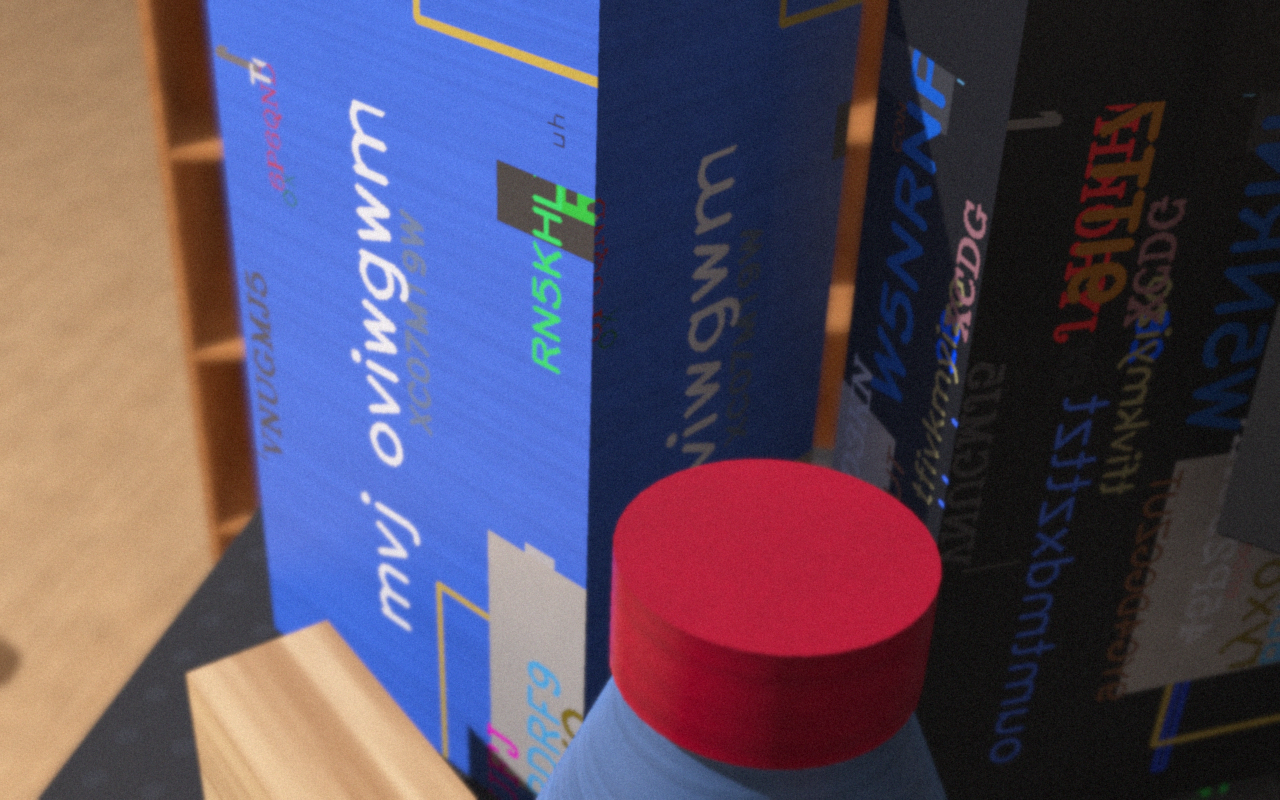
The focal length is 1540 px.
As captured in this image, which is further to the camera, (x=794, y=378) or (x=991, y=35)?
(x=794, y=378)

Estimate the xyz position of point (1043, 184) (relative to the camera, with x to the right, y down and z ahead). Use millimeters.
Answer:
(56, -30, 212)

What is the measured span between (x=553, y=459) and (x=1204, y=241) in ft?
0.339

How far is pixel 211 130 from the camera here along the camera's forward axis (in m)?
1.170

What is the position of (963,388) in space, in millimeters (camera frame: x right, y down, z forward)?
(48, -2, 227)

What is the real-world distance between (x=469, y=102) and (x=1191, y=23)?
0.330 feet

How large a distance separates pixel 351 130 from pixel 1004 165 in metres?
0.103

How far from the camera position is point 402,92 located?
9.19 inches

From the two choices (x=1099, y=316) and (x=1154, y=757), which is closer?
(x=1099, y=316)

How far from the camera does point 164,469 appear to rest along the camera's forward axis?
1.997 m

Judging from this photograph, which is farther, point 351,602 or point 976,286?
point 351,602

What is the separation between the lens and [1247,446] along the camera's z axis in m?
0.225

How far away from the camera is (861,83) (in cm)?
131.6

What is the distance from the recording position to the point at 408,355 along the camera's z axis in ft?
0.847

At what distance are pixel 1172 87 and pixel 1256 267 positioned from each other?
37 mm

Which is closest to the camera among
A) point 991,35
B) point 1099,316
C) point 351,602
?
point 991,35

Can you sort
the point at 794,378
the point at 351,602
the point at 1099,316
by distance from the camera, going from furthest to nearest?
1. the point at 351,602
2. the point at 794,378
3. the point at 1099,316

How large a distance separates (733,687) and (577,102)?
0.102 metres

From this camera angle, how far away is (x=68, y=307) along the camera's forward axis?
236.8 centimetres

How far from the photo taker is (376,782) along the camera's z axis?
24.1 centimetres

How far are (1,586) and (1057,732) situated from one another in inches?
67.64

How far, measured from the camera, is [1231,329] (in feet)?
0.779

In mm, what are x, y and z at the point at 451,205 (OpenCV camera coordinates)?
(-29, -30, 235)
